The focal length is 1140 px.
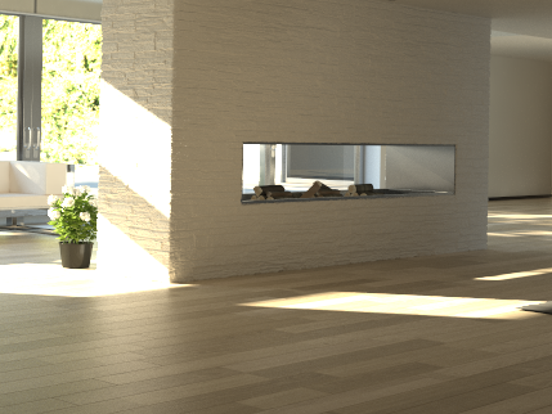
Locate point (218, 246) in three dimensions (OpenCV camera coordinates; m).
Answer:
(-0.38, 0.25, 7.38)

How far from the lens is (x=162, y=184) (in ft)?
23.2

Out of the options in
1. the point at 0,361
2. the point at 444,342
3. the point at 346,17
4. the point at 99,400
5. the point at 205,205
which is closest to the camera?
the point at 99,400

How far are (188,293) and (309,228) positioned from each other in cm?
165

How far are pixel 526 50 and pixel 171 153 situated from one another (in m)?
10.5

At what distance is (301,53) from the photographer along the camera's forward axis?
7903 millimetres

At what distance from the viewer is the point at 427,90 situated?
9.11 metres

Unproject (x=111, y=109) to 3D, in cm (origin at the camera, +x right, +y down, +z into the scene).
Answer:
(-107, -63, 737)

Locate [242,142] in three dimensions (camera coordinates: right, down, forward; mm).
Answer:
(-221, -428, 7508)

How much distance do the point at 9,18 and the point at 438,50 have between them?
4.29 metres

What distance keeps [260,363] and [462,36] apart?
5405 millimetres

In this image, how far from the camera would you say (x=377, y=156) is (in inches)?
609

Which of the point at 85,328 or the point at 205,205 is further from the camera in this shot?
the point at 205,205

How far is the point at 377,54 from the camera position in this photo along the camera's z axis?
28.2ft

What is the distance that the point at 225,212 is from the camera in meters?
7.41

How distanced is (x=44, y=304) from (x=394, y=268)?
301 centimetres

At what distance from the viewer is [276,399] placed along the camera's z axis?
4.08m

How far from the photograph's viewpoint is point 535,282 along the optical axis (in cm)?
768

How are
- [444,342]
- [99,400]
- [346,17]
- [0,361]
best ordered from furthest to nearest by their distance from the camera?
1. [346,17]
2. [444,342]
3. [0,361]
4. [99,400]

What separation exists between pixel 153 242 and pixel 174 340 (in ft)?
6.72

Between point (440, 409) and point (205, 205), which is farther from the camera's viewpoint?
point (205, 205)

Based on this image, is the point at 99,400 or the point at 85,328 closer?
the point at 99,400

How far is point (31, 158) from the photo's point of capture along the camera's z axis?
11.2m
